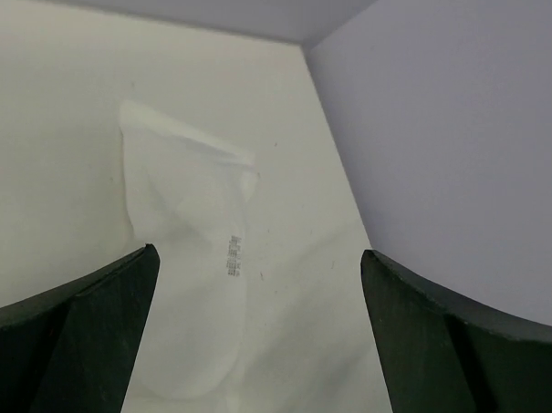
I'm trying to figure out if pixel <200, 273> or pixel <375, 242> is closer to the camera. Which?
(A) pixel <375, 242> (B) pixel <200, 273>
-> B
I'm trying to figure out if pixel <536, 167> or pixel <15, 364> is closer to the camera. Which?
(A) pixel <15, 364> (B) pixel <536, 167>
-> A
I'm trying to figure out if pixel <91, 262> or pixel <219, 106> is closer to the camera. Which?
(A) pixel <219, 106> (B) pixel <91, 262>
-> B
